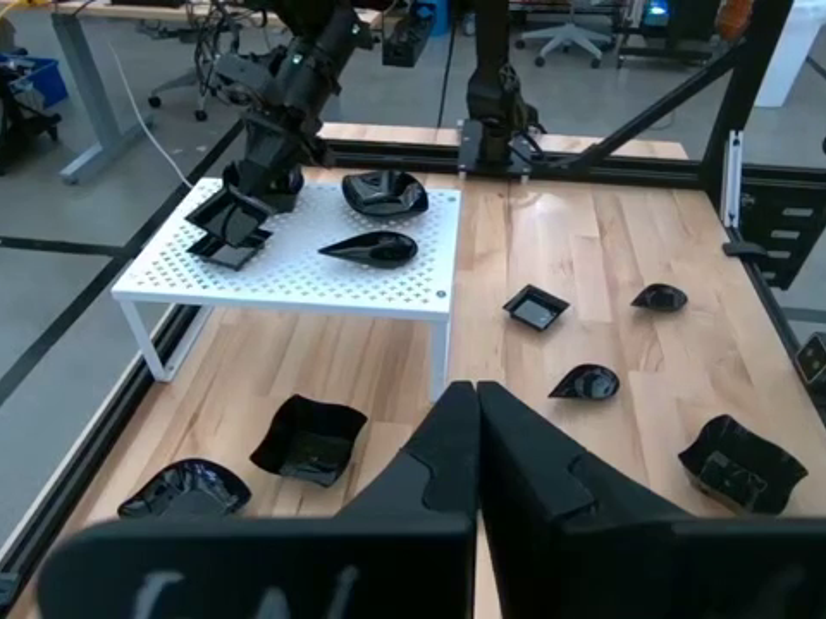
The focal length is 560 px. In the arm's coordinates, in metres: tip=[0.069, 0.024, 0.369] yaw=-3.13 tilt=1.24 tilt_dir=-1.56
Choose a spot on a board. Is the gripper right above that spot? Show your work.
Board: at (310, 282)
Going straight down, the gripper lands: below the image
Gap right in the image ≈ -0.120 m
Gap up in the image ≈ 0.353 m
Image right, in the arm's axes = (cos(yaw), sin(yaw)) = (cos(-3.13), sin(-3.13)) = (-1.000, -0.012)
Image up, in the arm's axes = (-sin(yaw), cos(yaw)) = (0.012, -1.000)
Move = gap right × image right + gap up × image up = -0.120 × (-1.000, -0.012) + 0.353 × (0.012, -1.000) = (0.124, -0.352) m
New position = tip + move = (0.069, 0.024) + (0.124, -0.352) = (0.193, -0.328) m
Distance to move = √(0.124² + (-0.352)²) = 0.373 m
Lined up (within 0.02 m)? 0.373 ≥ 0.02, so no
